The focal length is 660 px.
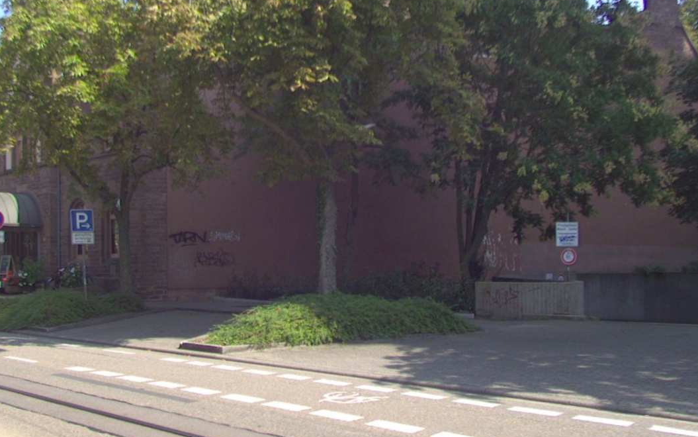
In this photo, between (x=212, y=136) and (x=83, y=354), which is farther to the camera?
(x=212, y=136)

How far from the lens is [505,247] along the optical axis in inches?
1211

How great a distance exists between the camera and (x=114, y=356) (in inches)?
450

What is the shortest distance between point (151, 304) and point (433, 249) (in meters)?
12.3

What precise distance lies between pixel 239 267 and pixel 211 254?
3.96 ft

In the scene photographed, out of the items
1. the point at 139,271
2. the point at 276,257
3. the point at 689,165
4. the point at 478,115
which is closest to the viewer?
the point at 478,115

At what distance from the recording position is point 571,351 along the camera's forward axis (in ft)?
37.1

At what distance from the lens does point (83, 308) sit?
1708cm

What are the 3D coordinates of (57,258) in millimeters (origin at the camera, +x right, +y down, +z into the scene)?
(-12212, 1595, 26575)

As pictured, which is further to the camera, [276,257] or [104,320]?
[276,257]

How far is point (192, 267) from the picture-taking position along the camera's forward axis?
24.0 metres

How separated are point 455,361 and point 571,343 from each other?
3018mm

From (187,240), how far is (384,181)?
8291 millimetres

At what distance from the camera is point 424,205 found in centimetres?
2884

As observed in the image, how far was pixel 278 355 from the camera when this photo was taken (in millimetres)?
11325

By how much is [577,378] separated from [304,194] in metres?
18.3

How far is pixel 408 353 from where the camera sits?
1137cm

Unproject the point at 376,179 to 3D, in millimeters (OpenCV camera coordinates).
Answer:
(1050, -1484, 26702)

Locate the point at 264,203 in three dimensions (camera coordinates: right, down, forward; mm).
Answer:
(-3328, -569, 25507)

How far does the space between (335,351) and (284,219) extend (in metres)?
14.4

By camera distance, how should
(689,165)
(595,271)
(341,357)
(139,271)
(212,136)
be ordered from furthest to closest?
1. (595,271)
2. (139,271)
3. (689,165)
4. (212,136)
5. (341,357)

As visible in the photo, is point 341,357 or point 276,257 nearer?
point 341,357

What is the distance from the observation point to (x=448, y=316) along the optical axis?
14138mm
